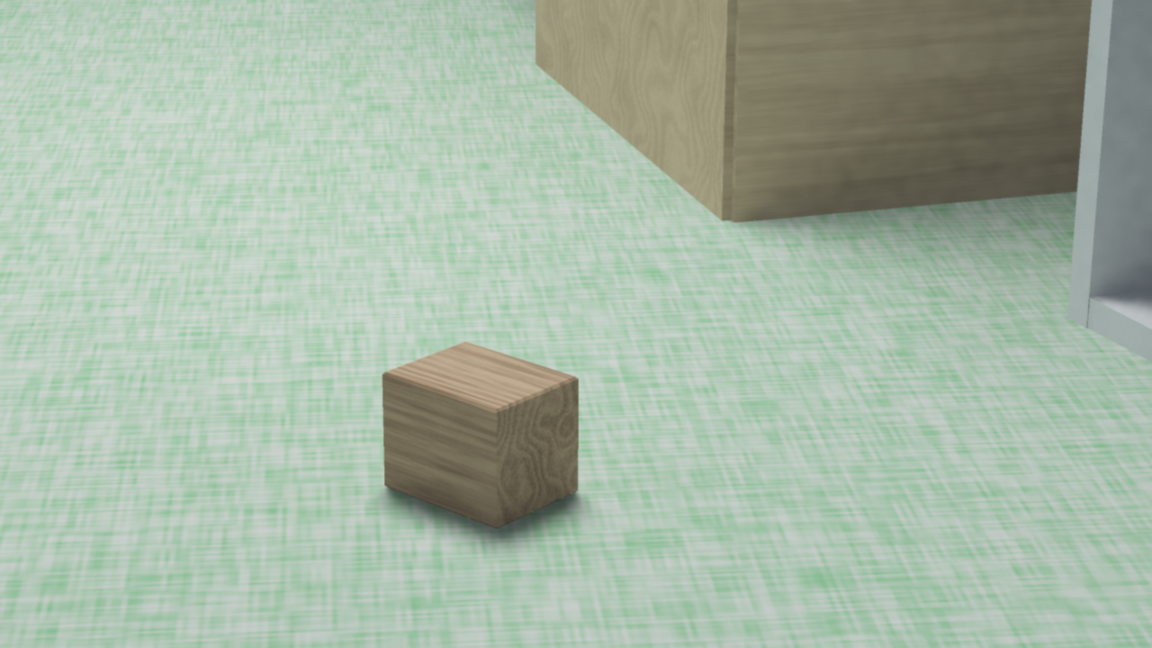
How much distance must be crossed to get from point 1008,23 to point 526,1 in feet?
1.293

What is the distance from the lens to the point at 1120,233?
0.822 metres

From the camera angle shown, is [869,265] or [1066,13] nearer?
[869,265]

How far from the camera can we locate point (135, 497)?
2.282ft

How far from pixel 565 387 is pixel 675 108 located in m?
0.310

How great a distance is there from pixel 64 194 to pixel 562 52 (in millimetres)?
255

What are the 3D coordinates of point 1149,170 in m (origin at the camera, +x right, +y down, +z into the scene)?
(0.188, -0.050, 0.818)

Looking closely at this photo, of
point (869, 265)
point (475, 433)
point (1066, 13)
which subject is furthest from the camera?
point (1066, 13)

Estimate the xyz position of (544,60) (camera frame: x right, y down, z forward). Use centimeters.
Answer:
(-1.5, -12.1, 114.5)

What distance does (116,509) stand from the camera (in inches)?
27.07

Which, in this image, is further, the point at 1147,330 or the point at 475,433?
the point at 1147,330

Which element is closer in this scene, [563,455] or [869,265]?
[563,455]

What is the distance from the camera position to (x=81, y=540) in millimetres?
669

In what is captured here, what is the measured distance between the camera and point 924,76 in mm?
937

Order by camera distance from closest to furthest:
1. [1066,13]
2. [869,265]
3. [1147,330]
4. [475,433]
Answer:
1. [475,433]
2. [1147,330]
3. [869,265]
4. [1066,13]

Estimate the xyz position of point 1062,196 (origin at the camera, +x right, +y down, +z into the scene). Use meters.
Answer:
(0.188, -0.049, 0.967)

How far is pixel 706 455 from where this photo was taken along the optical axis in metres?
0.725

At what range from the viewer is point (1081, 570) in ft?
2.148

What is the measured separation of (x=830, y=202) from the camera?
0.943 metres

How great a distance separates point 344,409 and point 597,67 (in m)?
0.347

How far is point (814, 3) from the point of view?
914 millimetres

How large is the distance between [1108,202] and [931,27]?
14.2 cm

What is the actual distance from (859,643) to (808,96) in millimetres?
351
